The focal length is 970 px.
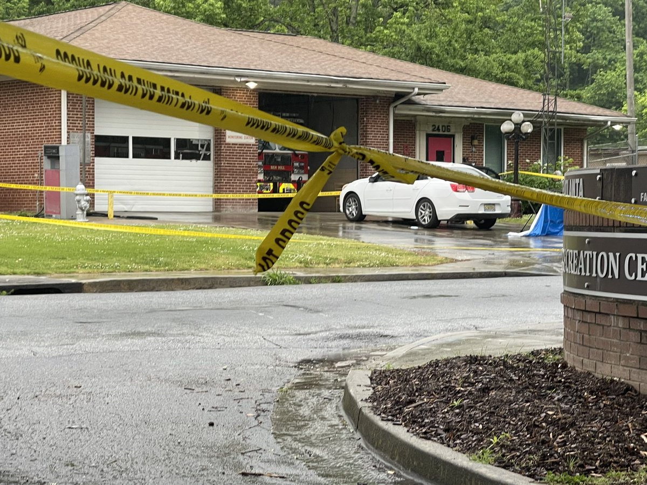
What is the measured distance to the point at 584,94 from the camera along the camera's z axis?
68375 mm

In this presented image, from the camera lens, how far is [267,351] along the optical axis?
26.4 ft

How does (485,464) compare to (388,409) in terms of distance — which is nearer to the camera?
(485,464)

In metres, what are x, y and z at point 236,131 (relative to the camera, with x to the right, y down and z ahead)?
(-0.39, -0.51, 4.40)

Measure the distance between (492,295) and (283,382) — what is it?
5725 millimetres

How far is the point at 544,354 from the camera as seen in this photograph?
21.3 ft

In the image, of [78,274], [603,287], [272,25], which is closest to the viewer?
[603,287]

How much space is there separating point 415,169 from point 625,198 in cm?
120

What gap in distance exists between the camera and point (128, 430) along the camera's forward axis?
18.2 ft

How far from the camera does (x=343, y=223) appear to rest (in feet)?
78.3

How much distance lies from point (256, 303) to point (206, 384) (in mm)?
4334

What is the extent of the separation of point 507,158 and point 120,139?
14.2 meters

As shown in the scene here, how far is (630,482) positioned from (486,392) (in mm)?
1403

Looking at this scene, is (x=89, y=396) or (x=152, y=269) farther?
(x=152, y=269)

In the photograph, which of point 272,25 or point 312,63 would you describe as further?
point 272,25

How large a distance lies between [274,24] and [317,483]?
47.9m

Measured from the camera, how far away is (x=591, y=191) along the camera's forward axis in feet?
18.7

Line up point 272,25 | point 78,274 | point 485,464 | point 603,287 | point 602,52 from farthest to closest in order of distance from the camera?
point 602,52 → point 272,25 → point 78,274 → point 603,287 → point 485,464

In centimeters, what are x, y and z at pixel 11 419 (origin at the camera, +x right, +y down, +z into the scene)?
(-185, 105, 571)

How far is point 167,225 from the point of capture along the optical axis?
19.9 meters

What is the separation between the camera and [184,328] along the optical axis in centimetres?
912

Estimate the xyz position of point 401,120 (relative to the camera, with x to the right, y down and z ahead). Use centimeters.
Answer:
(254, -398, 3150)

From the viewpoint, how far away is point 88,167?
25281 mm
